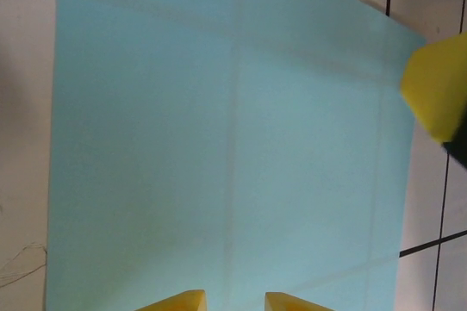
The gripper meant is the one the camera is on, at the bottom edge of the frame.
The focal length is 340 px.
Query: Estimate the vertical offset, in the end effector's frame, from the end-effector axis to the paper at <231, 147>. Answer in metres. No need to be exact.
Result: up 0.03 metres
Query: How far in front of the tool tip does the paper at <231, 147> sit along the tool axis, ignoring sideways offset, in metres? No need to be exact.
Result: 0.05 metres
